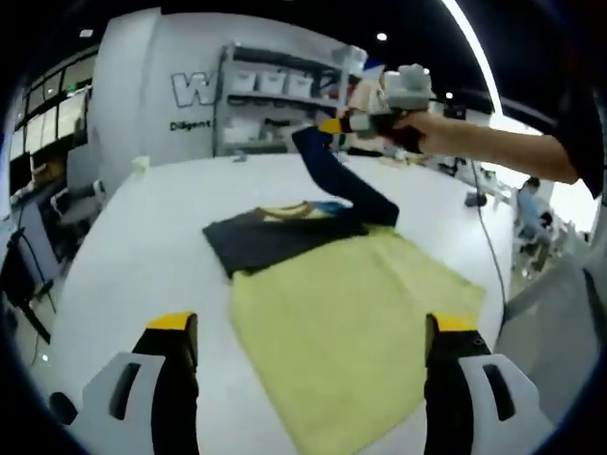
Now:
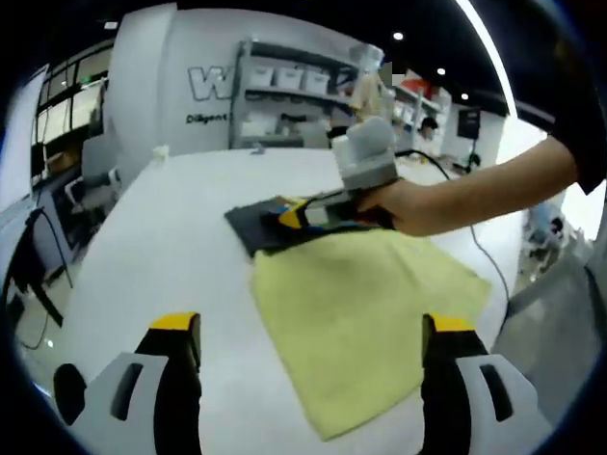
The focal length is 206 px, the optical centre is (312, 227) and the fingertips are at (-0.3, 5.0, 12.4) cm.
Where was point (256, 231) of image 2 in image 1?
[235, 248]
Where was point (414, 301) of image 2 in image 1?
[406, 315]
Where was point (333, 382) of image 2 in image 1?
[321, 411]
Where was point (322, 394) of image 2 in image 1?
[311, 424]
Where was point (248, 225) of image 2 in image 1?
[226, 241]
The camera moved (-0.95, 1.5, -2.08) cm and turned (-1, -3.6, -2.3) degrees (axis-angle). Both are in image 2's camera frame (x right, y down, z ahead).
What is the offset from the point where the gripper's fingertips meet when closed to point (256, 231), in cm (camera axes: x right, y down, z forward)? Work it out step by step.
Same point in image 1: (235, 248)
Lens distortion: small
Corrected for the turn = (235, 248) rotated by (1, 3.6, 2.3) degrees = (249, 241)
Disparity in y = 241 - 231 = 10 px
Pixels from centre = 241 - 227 = 14 px
Depth = (focal length * move down - pixels from centre * move ahead) / disparity = (206 * 1.5 - 14 * (-2.08)) / 10 = (309 - (-29.12)) / 10 = 338.12 / 10 = 33.8 cm
Right of the camera: about -9.3 cm
Down from the camera: about 0.8 cm
From the fingertips = (right, down, depth) - fingertips = (-9.3, 0.8, 33.8) - (-0.3, 5.0, 12.4) = (-9.0, -4.2, 21.4) cm
Between the fingers? no
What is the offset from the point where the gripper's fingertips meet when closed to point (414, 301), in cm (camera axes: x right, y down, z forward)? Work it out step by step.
Same point in image 1: (406, 315)
Lens distortion: too large to triangulate
Depth by eye: about 24.3 cm
Right of the camera: about 14.1 cm
Down from the camera: about 10.2 cm
From the fingertips = (right, down, depth) - fingertips = (14.1, 10.2, 24.3) - (-0.3, 5.0, 12.4) = (14.4, 5.2, 11.9) cm
Between the fingers? no
